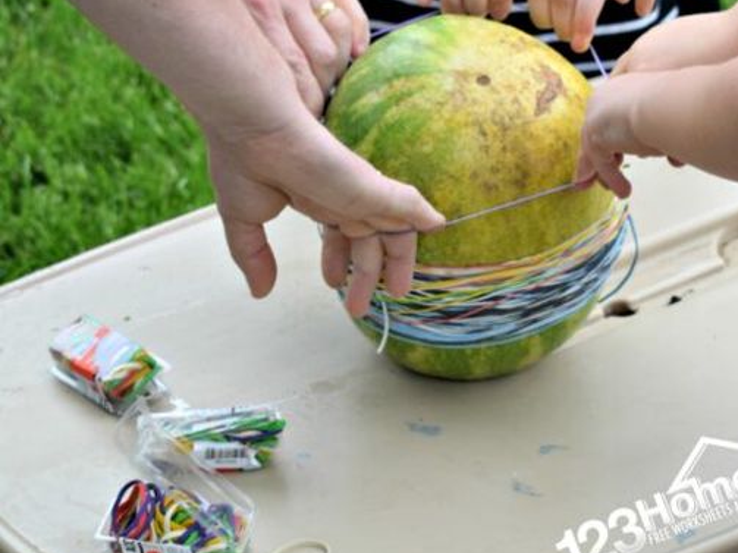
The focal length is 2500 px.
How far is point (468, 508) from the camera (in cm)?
159.1
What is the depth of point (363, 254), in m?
1.58
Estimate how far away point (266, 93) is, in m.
1.48
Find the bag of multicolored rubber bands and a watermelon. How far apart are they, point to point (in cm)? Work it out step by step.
Bag of multicolored rubber bands: pixel (176, 512), depth: about 155.7 cm
Watermelon: pixel (473, 159), depth: about 156.9 cm
Offset across the image: about 28.7 cm
Depth offset = 156.9 - 155.7 = 1.2 cm
Straight-line distance = sqrt(offset across the image^2 + depth offset^2) = sqrt(28.7^2 + 1.2^2) = 28.7 cm
